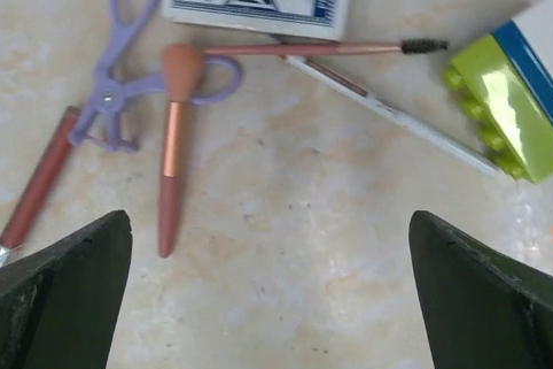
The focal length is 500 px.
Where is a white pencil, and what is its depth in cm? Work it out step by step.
Location: (309, 66)
Endpoints: (288, 55), (497, 171)
Span in the image = sqrt((497 - 288)^2 + (171 - 55)^2) = 239 px
Actual span ≈ 11.4 cm
Distance = focal length * actual span / span in the image = 500 * 11.4 / 239 = 23.8 cm
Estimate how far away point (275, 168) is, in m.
0.26
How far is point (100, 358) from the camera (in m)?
0.12
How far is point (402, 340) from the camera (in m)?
0.26
